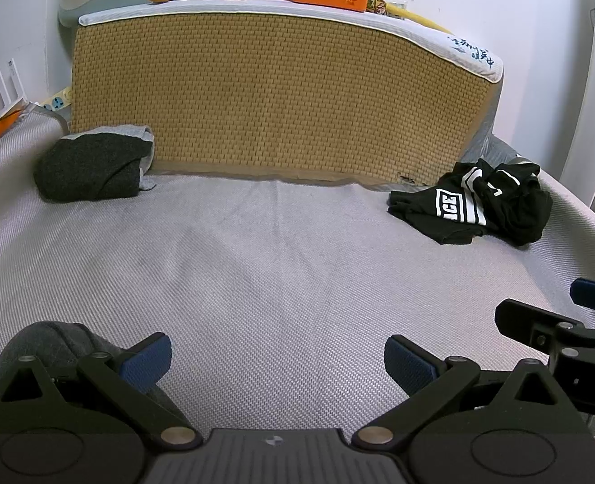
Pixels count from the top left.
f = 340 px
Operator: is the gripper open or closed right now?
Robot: it's wide open
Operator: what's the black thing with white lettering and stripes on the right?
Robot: it looks like a crumpled piece of black clothing with white lettering and stripes.
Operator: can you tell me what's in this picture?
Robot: an open black gripper is over a grey woven cover on what looks like a bed or sofa, with a folded dark grey cloth on the left, a crumpled black garment on the right and a tan woven panel along the back.
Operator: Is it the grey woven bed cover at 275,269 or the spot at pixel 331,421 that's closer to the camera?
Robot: It looks like the spot at pixel 331,421 is nearer.
